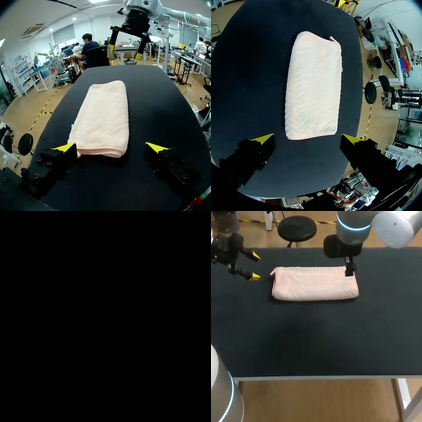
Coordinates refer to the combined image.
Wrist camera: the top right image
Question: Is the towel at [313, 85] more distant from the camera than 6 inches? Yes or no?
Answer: Yes.

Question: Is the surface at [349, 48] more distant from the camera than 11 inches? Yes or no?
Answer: Yes.

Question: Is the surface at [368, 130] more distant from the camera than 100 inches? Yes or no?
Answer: No.

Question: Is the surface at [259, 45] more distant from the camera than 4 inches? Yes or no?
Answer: Yes.

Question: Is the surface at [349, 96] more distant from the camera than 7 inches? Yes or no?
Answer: Yes.

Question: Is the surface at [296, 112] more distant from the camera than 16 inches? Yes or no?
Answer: No.

